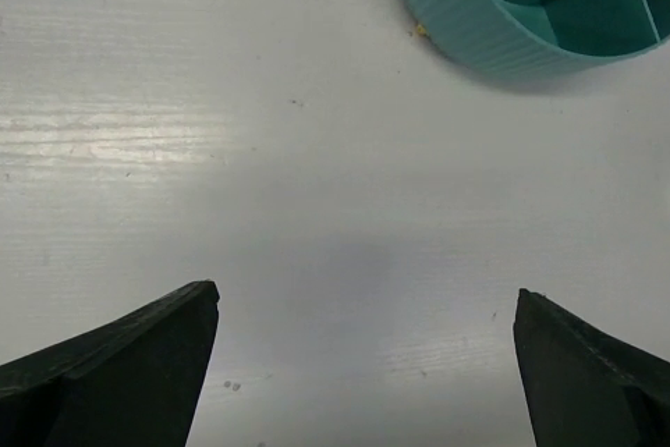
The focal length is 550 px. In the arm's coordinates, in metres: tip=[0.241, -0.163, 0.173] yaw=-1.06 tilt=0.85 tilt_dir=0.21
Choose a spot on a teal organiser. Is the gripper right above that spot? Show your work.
Teal organiser: pixel (496, 31)
Where the gripper would land: (280, 244)
Offset right in the image: about 0.085 m
Offset up in the image: about 0.101 m
Image right, in the arm's axes = (cos(yaw), sin(yaw)) = (cos(-1.06), sin(-1.06)) = (0.489, -0.872)
Image up, in the arm's axes = (-sin(yaw), cos(yaw)) = (0.872, 0.489)
Move = offset right * image right + offset up * image up = 0.085 * (0.489, -0.872) + 0.101 * (0.872, 0.489) = (0.130, -0.025) m
New position = tip + move = (0.241, -0.163) + (0.130, -0.025) = (0.371, -0.188) m
Distance to move = sqrt(0.130^2 + (-0.025)^2) = 0.132 m
Lined up (within 0.02 m)? 0.132 >= 0.02, so no
